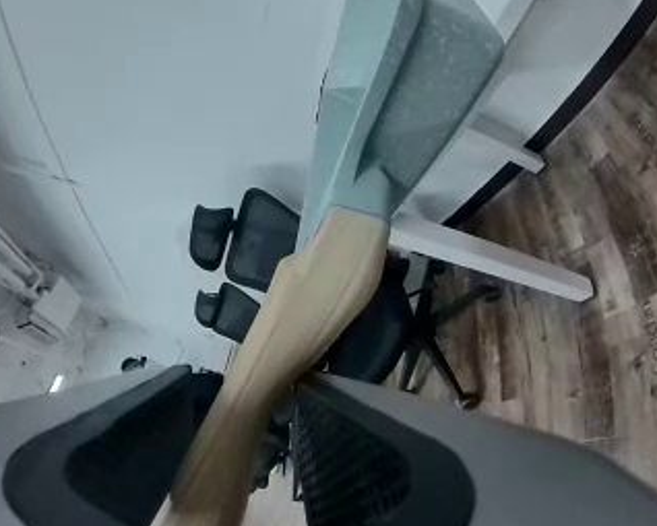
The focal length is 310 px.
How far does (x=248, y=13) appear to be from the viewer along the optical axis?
737 mm

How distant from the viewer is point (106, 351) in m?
3.783

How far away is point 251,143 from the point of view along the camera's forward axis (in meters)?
1.222

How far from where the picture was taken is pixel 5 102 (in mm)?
929

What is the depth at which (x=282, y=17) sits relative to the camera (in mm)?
753

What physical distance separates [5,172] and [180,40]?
1954 mm

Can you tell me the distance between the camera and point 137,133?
3.883ft

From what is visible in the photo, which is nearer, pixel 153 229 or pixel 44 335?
pixel 153 229

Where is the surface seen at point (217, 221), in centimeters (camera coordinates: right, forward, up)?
(-50.8, 137.0, 18.7)

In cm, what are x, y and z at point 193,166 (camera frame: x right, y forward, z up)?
(-65.2, 137.0, 47.4)

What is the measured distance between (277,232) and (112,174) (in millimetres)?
1060

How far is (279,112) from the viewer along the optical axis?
3.521 ft

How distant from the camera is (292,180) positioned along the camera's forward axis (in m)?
1.405

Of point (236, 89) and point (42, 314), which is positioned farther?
point (42, 314)

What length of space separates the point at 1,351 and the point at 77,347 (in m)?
1.428

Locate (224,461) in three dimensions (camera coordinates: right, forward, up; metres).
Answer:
(-0.034, 0.101, -0.073)

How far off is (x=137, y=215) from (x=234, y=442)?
6.969 ft

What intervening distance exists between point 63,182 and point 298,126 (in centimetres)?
161.9

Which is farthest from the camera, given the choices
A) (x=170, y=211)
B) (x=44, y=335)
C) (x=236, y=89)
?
(x=44, y=335)

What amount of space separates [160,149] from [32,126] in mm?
835

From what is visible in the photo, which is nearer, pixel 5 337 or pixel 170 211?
pixel 170 211

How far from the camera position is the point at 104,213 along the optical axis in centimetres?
180.7

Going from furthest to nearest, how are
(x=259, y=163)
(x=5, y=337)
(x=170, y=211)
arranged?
(x=5, y=337) > (x=170, y=211) > (x=259, y=163)
